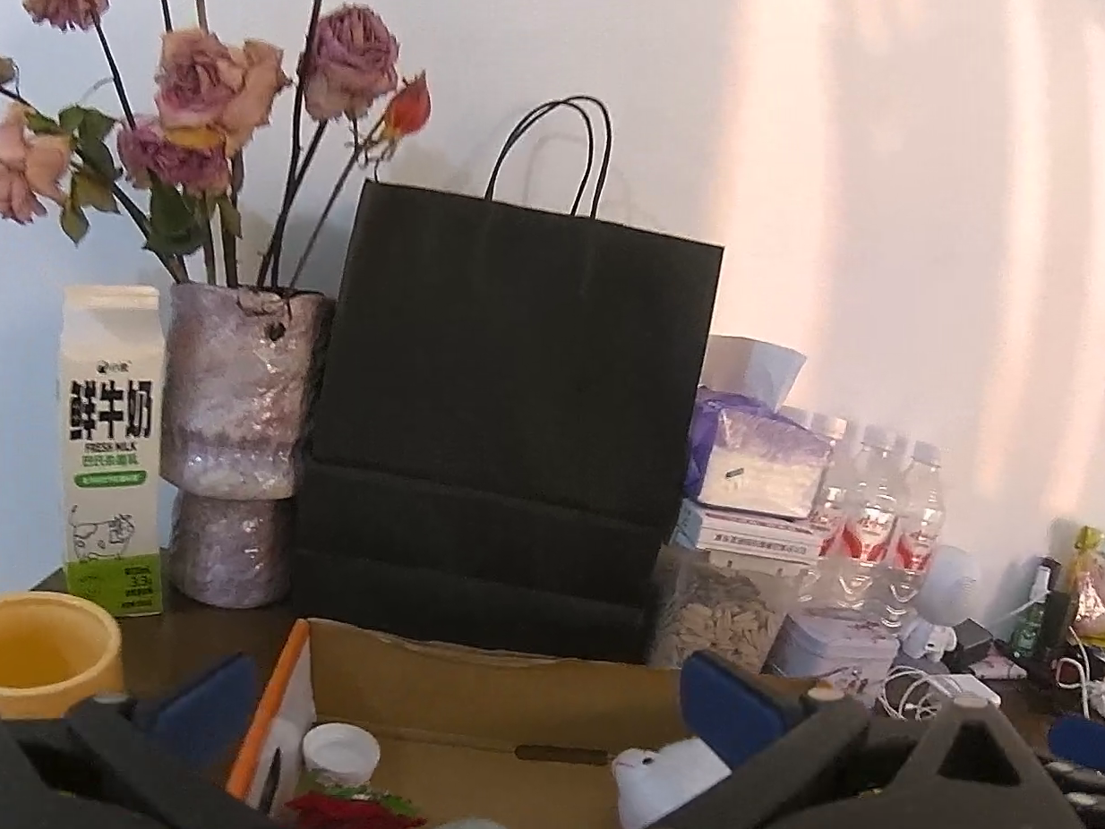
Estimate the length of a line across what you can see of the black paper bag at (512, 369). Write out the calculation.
True size ≈ 25.1 cm
Edges: (330, 337), (692, 402)
Size in the image = √((692 − 330)² + (402 − 337)²) = 368 px
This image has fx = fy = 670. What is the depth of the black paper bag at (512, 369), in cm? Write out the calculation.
Depth = focal length × true size ÷ size in the image = 670 × 25.1 ÷ 368 = 45.7 cm
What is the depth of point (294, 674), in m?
0.322
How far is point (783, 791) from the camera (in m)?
0.067
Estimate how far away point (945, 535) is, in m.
0.595
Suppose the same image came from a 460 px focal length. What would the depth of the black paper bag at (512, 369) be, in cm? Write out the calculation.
Depth = focal length × true size ÷ size in the image = 460 × 25.1 ÷ 368 = 31.4 cm
